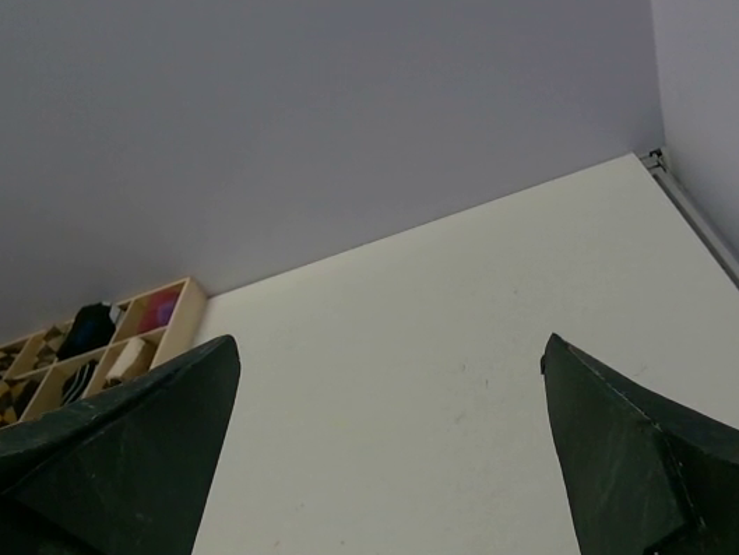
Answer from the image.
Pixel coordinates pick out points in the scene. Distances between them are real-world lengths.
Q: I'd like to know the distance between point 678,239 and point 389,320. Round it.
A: Around 14in
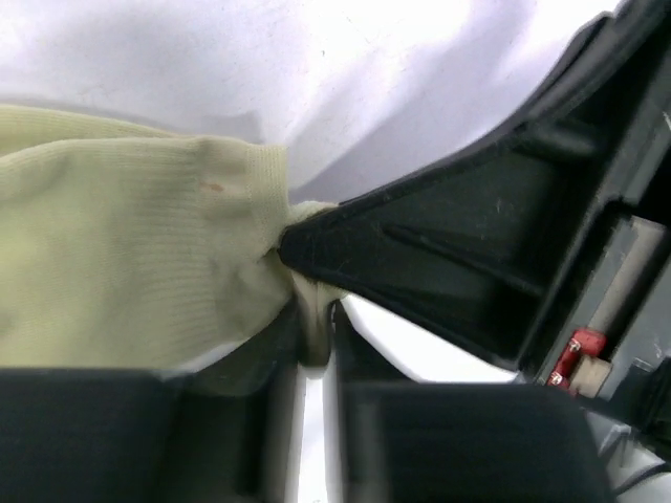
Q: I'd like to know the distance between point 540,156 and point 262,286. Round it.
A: Around 4in
